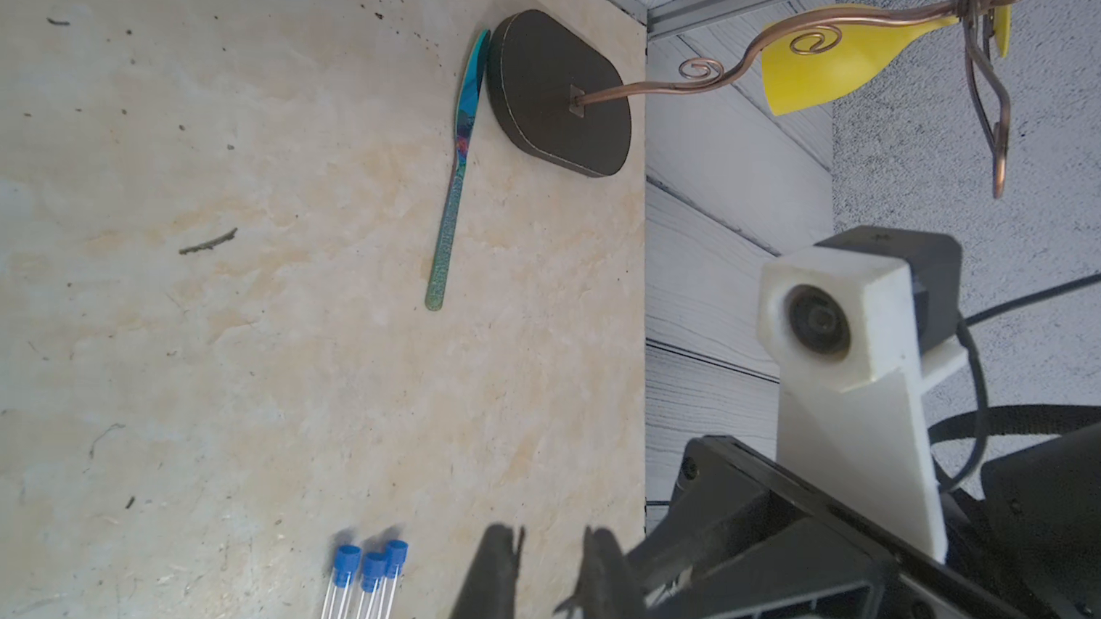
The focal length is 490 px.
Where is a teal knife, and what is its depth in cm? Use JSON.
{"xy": [453, 180], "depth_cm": 38.7}
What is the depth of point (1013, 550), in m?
0.148
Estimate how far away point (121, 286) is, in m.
0.232
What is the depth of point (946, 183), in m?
0.519
